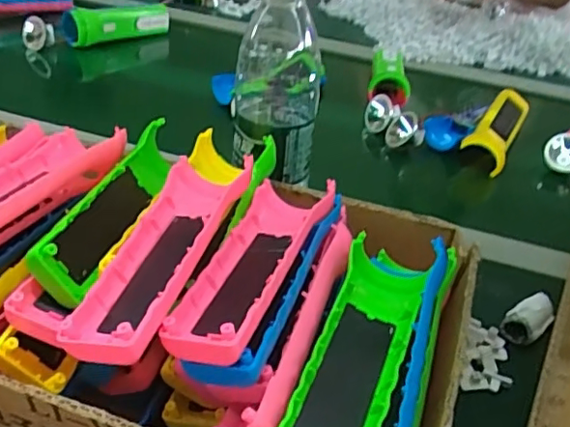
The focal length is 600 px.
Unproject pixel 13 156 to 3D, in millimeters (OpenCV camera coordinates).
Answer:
(-179, -38, 395)

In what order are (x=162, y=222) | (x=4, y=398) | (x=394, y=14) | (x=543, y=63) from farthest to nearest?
(x=394, y=14) → (x=543, y=63) → (x=162, y=222) → (x=4, y=398)

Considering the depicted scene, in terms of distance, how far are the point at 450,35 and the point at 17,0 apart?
736 mm

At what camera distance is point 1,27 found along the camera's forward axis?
967 millimetres

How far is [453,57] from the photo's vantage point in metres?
0.980

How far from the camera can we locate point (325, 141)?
0.764 meters

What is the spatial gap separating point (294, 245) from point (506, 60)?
788 millimetres

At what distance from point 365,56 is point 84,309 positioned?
0.792 meters

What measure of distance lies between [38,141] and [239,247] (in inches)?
6.77

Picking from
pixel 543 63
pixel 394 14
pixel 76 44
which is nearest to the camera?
pixel 76 44

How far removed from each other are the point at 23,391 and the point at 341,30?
95.7cm

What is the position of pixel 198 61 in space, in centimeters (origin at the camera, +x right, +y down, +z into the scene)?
(-14.8, -26.0, 102.0)

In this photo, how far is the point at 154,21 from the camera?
36.84 inches

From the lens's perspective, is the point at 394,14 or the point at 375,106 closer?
the point at 375,106

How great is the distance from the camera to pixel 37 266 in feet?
1.025

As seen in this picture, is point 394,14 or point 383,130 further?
point 394,14

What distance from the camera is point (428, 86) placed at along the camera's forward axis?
1017mm

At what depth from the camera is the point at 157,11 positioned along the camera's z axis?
98.1cm

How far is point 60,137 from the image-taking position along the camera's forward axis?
423mm

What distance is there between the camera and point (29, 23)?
2.793ft

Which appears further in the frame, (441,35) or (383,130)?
(441,35)

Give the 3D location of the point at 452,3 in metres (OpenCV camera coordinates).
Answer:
(0.335, -0.420, 1.196)

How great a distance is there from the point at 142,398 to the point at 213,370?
0.080 metres
